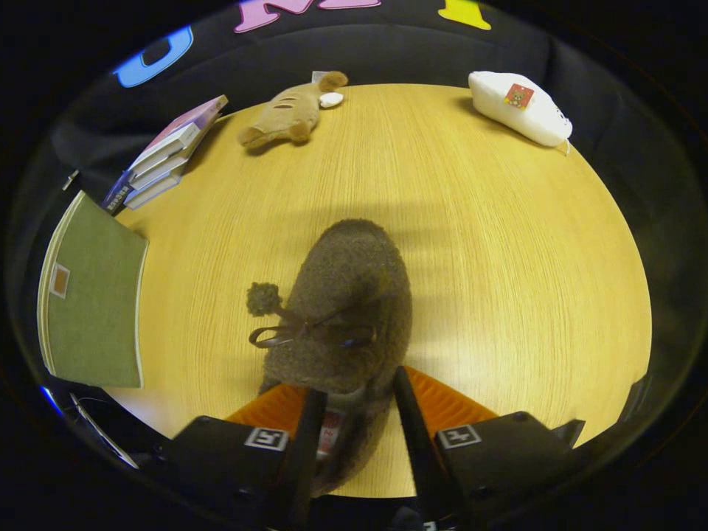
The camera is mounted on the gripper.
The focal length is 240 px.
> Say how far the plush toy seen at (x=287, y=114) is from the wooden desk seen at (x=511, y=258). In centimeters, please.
approx. 36cm
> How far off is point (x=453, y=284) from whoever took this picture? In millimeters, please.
approx. 193mm
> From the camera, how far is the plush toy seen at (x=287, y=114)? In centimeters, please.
approx. 28cm
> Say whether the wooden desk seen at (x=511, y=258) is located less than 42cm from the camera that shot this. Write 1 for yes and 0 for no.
1
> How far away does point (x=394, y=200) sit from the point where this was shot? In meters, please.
approx. 0.24m
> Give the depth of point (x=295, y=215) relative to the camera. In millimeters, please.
approx. 253mm
